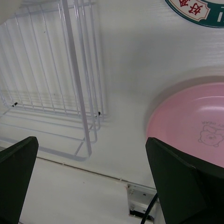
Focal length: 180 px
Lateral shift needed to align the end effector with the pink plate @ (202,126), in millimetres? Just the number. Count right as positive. 174
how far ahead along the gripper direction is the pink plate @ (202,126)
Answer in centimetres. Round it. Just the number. 9
